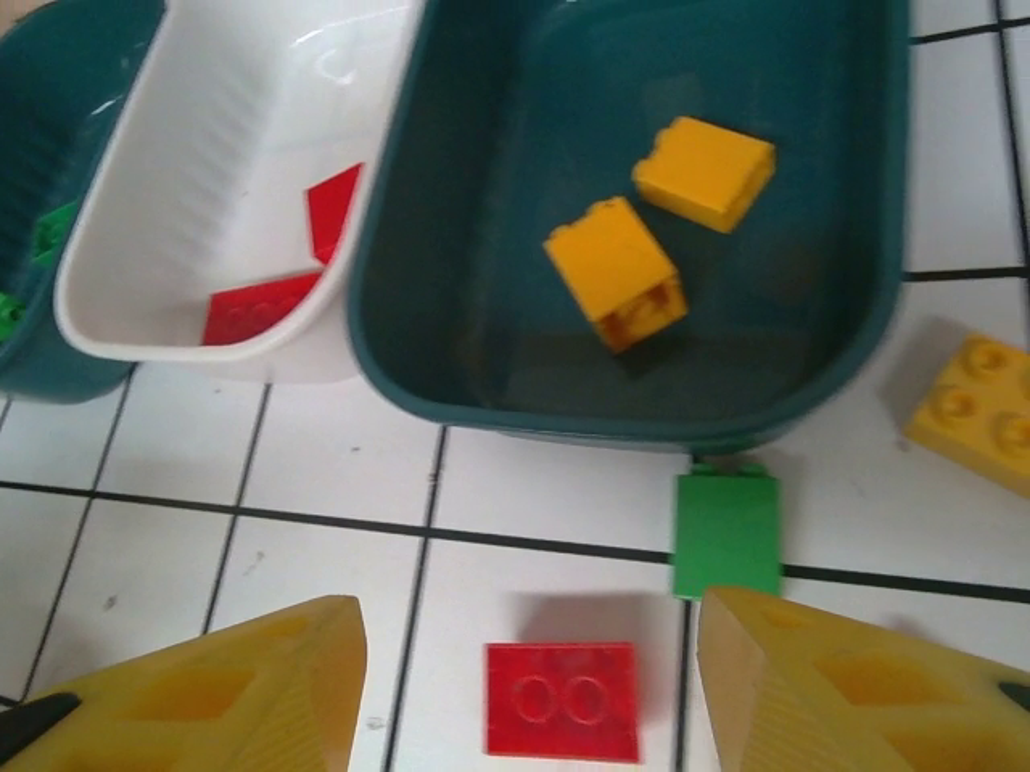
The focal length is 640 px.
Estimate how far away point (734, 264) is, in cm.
23.4
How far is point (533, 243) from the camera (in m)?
0.269
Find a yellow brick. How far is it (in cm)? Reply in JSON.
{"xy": [972, 412], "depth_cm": 17.3}
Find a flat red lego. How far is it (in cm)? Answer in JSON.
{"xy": [562, 700], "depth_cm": 18.9}
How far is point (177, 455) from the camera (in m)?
0.311
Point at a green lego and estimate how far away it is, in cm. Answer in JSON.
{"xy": [728, 537], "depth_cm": 19.2}
